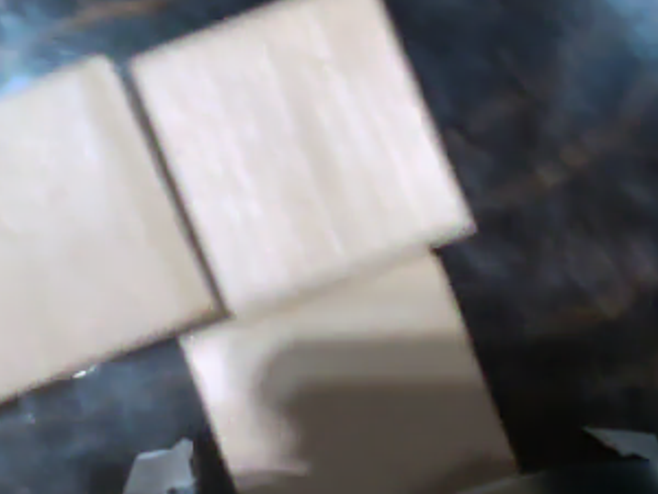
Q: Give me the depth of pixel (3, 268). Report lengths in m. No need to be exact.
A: 0.21 meters, roughly.
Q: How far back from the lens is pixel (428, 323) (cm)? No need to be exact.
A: About 23 centimeters.
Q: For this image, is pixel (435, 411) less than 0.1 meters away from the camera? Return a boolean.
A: False
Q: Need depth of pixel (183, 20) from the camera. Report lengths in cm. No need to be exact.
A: It's about 28 centimeters away.
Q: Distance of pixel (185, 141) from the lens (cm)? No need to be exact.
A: About 22 centimeters from the camera.
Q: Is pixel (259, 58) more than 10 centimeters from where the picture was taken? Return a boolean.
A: True
